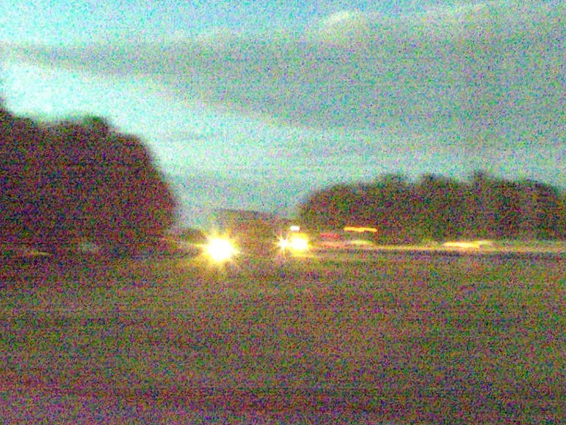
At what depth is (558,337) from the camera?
10634 mm

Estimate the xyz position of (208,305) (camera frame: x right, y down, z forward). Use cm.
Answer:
(-145, 173, 1582)

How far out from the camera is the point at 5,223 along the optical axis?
75.8ft

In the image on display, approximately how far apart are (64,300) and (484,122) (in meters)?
17.9

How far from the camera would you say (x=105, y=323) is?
537 inches

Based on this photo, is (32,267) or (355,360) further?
(32,267)

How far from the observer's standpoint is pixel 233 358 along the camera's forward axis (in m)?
9.63

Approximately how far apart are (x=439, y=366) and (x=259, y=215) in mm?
20548

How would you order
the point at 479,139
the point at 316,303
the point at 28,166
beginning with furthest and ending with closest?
the point at 479,139, the point at 28,166, the point at 316,303

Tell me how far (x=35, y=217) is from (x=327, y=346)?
17.7 metres

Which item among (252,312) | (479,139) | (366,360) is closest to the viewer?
(366,360)

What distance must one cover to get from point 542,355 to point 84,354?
17.4ft

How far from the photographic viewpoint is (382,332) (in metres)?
11.3

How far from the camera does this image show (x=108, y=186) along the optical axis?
36.8 metres

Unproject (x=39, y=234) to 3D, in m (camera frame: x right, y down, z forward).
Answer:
(-7.40, 0.64, 24.81)

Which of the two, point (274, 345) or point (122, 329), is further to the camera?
point (122, 329)

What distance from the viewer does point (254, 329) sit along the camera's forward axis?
12.4 meters

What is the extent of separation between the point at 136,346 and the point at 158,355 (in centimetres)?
85

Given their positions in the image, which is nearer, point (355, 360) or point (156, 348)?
point (355, 360)

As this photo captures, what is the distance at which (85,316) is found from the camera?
14074mm

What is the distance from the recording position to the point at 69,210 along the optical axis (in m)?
30.0

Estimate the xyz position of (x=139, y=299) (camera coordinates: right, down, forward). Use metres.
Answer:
(-3.04, 1.79, 17.33)

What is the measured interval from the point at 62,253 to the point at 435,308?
17.5 meters
